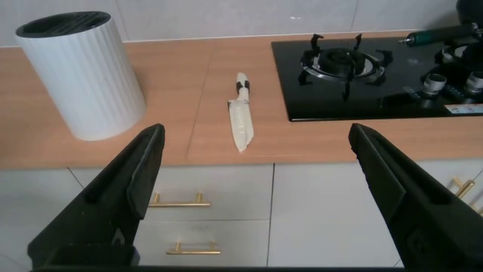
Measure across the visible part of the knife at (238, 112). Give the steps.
Real size ~ 4.1 cm
Endpoints: (229, 113), (249, 111)
Apparent size = sqrt((249 - 229)**2 + (113 - 111)**2) = 20 px
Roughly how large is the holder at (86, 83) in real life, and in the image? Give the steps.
Real size ~ 23.2 cm
Endpoints: (59, 14), (108, 138)
Apparent size = sqrt((108 - 59)**2 + (138 - 14)**2) = 133 px
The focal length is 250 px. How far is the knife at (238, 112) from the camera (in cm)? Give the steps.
Distance = focal length * real size / apparent size = 250 * 4.1 / 20 = 51.2 cm
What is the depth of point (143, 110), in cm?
52.2
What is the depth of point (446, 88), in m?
0.545
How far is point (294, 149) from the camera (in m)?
0.429
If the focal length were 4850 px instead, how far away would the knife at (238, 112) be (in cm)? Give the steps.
Distance = focal length * real size / apparent size = 4850 * 4.1 / 20 = 994.2 cm
